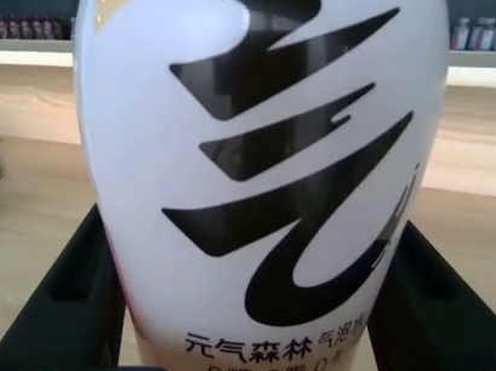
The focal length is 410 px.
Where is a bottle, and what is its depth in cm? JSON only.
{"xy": [256, 190], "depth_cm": 6.1}
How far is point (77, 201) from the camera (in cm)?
53.9
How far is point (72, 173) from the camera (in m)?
0.614
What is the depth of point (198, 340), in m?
0.078
